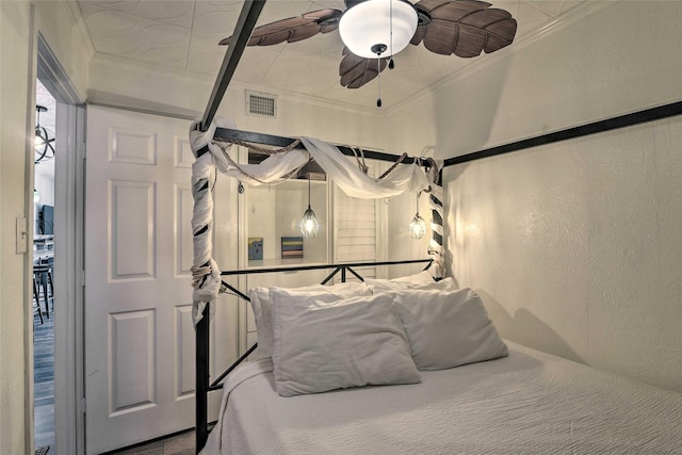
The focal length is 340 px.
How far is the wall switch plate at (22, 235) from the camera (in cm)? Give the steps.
Edge pixels: (21, 216), (21, 254)
Physical size: about 12.9 cm
Apparent size = 254 - 216 = 38 px
Depth = focal length * physical size / apparent size = 340 * 12.9 / 38 = 115.4 cm
